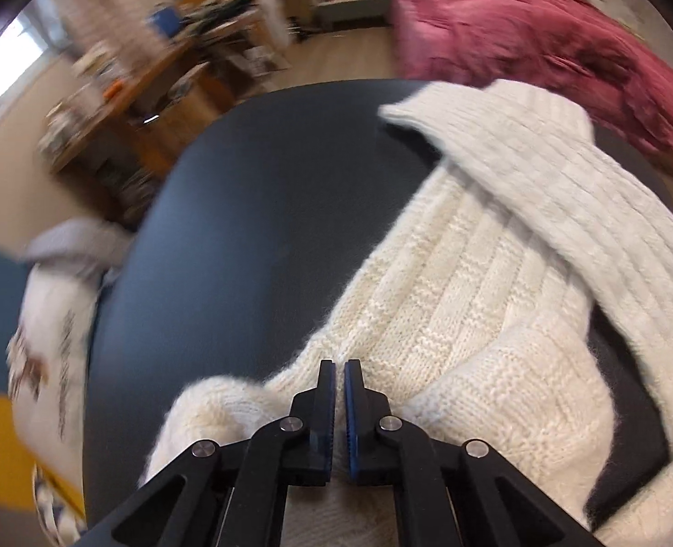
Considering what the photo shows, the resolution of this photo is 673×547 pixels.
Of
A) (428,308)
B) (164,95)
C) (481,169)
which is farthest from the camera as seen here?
(164,95)

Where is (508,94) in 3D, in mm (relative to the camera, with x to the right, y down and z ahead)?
(174, -187, 205)

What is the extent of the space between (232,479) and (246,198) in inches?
8.60

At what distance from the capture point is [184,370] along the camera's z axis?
7.27 inches

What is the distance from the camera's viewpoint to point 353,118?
246 millimetres

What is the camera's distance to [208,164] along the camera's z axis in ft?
0.897

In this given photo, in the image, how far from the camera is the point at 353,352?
0.135 m

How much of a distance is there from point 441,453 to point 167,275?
0.817ft

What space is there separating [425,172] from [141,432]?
1.043ft

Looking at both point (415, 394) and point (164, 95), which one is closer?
point (415, 394)

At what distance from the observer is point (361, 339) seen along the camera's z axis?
0.139m

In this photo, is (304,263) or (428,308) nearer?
(428,308)

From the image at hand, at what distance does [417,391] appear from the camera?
12.1cm

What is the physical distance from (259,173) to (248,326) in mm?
142

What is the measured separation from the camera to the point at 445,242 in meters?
0.161

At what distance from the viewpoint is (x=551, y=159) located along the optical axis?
6.22 inches

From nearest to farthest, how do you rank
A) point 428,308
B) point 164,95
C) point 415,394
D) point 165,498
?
point 165,498 < point 415,394 < point 428,308 < point 164,95

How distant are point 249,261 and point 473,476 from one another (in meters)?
0.195

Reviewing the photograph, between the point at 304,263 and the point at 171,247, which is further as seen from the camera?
the point at 171,247

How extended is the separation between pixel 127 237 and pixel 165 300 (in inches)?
10.01

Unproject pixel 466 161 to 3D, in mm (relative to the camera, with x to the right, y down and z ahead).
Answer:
(94, -84, 179)

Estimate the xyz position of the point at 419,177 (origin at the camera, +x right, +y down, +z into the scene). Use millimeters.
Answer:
(61, -71, 194)

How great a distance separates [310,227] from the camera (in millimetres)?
205
